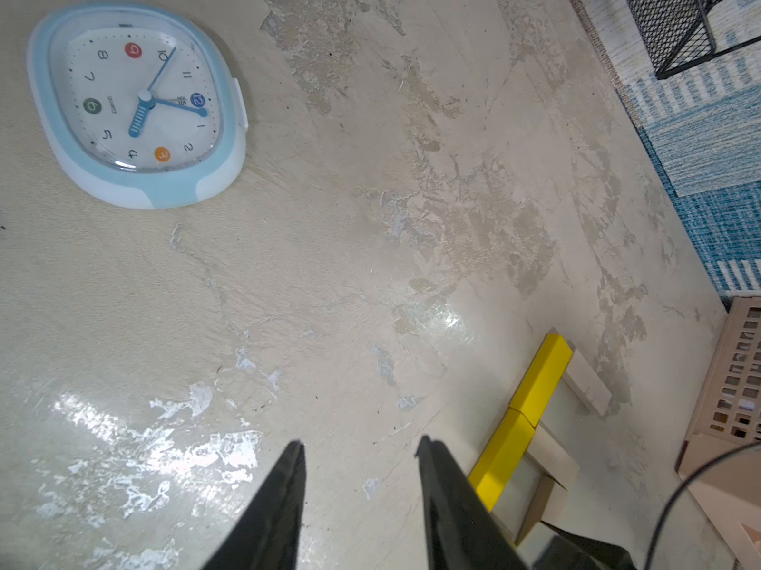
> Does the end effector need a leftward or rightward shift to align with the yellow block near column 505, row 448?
With respect to the fingers, the yellow block near column 505, row 448 is located on the right.
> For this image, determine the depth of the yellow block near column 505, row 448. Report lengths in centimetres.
The depth of the yellow block near column 505, row 448 is 31.6 cm.
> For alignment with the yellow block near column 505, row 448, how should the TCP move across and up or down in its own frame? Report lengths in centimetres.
Aligning the claw with the yellow block near column 505, row 448 in gripper coordinates takes 13.2 cm right and 19.5 cm down.
